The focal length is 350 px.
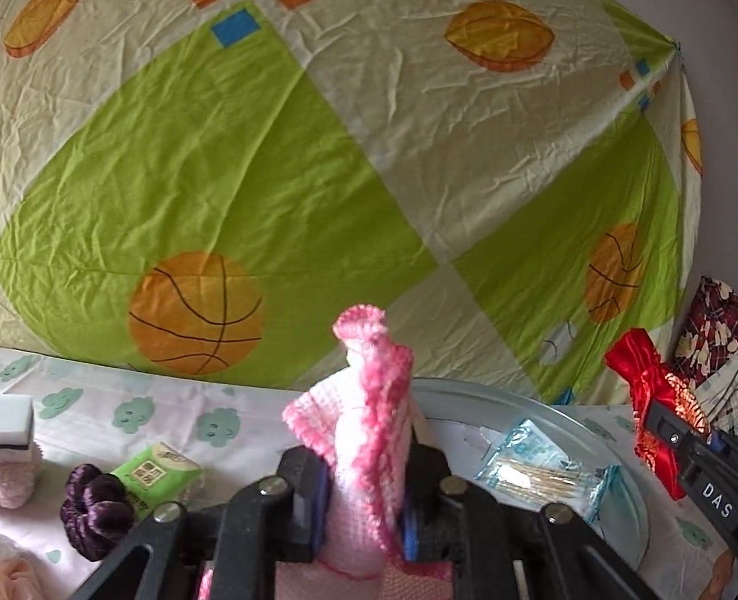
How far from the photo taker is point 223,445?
271 mm

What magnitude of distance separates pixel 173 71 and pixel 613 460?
0.53 m

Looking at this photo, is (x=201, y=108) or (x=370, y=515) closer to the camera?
(x=370, y=515)

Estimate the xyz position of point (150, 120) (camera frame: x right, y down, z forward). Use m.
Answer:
(-0.201, -0.174, 0.245)

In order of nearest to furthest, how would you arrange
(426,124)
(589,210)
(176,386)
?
(426,124)
(176,386)
(589,210)

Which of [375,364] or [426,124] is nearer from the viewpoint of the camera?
[375,364]

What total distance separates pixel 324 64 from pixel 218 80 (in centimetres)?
9.8

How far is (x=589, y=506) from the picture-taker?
0.672 ft

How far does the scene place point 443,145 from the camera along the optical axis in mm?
318

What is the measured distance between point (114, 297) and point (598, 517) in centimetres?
50.5

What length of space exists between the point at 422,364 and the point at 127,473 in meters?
0.34

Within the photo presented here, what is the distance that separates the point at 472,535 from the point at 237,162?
1.026 feet

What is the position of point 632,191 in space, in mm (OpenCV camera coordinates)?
(402, -178, 400)

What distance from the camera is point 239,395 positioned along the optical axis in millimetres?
350

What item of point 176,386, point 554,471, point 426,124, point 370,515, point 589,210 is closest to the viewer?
point 370,515

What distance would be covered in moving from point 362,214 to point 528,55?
0.29m

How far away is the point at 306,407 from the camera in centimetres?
10.6

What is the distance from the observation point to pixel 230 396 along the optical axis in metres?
0.34

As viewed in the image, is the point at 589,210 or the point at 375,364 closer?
the point at 375,364

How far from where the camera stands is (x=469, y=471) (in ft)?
0.94

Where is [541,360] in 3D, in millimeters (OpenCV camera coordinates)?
(246, 82, 445)

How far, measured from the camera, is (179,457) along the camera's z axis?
0.21 metres

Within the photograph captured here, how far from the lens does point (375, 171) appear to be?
0.31m
